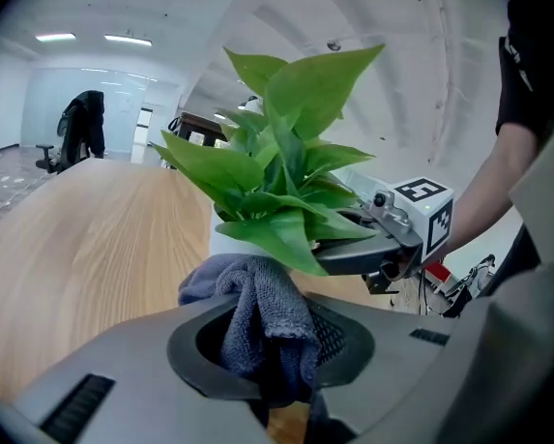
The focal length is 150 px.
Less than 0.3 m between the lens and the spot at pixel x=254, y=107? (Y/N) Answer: N
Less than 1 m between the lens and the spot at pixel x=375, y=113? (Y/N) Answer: N
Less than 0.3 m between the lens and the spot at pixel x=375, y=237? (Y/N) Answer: Y
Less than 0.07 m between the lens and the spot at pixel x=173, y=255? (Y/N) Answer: N
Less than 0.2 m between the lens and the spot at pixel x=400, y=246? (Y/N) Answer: Y
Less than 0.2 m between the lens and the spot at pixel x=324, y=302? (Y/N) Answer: Y
